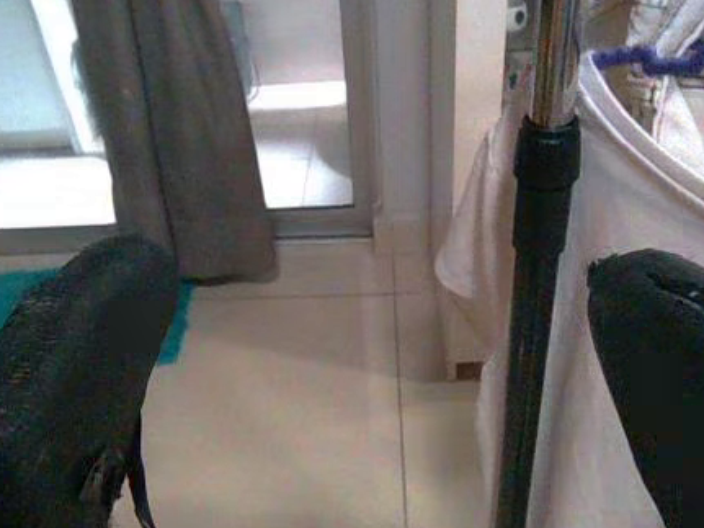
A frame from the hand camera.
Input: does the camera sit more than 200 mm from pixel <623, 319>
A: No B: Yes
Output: A
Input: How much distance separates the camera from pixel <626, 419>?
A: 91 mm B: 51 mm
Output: A
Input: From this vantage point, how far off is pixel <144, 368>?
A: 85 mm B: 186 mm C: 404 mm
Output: A
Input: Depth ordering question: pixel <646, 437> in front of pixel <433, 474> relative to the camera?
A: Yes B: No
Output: A
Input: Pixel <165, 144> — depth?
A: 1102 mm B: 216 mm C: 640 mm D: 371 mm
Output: A
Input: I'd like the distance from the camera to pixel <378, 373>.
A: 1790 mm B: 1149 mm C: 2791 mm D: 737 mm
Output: B
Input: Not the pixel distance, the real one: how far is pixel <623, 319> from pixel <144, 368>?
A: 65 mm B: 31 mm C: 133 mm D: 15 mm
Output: A
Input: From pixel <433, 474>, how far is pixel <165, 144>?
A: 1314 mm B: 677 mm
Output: B
